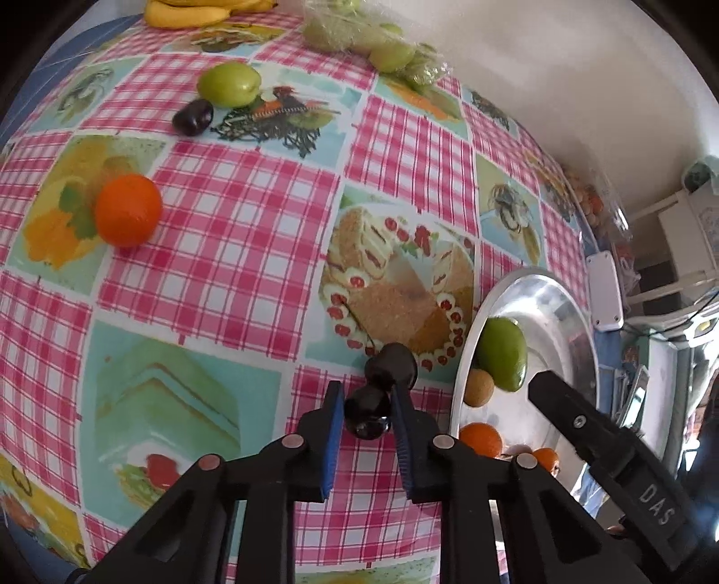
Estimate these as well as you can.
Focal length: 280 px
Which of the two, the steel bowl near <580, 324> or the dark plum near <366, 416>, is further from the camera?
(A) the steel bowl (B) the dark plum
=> A
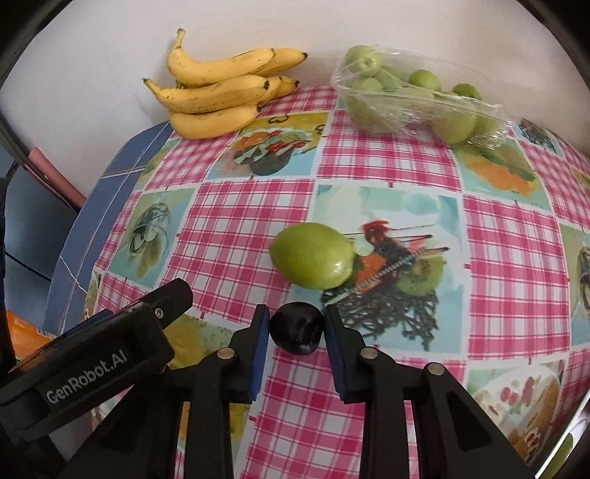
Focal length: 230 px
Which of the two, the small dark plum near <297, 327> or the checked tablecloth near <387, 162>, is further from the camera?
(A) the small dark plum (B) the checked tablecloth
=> B
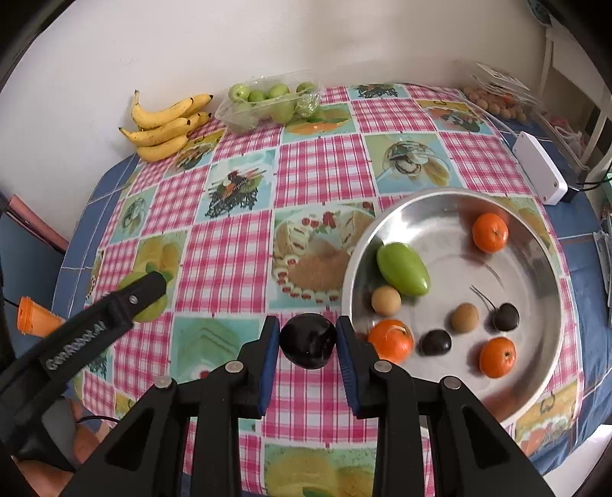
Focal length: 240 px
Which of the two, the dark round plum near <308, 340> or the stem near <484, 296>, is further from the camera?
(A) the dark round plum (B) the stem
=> B
